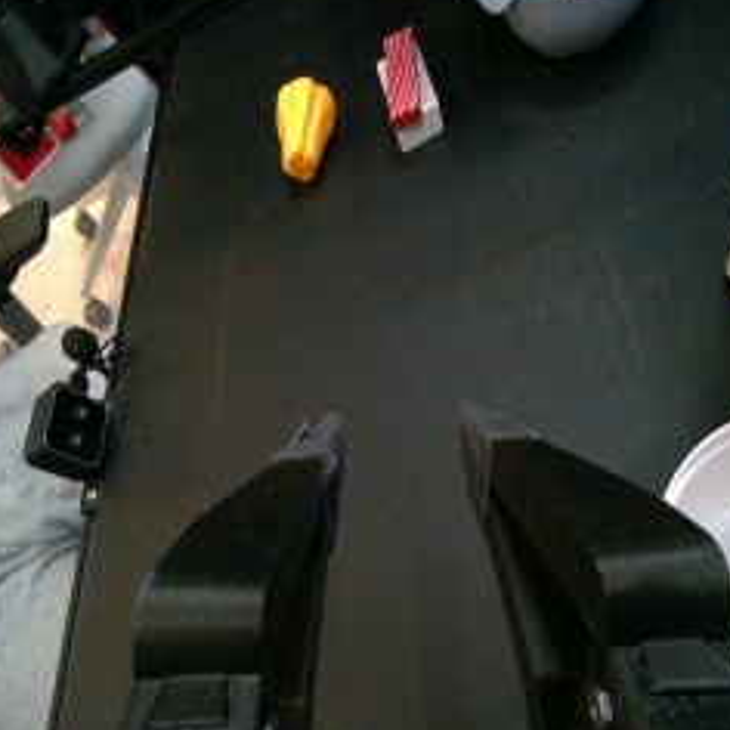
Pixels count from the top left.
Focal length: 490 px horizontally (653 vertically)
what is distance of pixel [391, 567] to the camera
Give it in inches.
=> 11.3
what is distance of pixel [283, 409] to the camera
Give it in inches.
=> 14.2
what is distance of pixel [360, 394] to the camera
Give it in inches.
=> 13.4
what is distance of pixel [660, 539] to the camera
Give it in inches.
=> 2.4
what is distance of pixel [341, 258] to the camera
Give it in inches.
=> 15.5
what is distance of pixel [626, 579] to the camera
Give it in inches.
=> 2.3
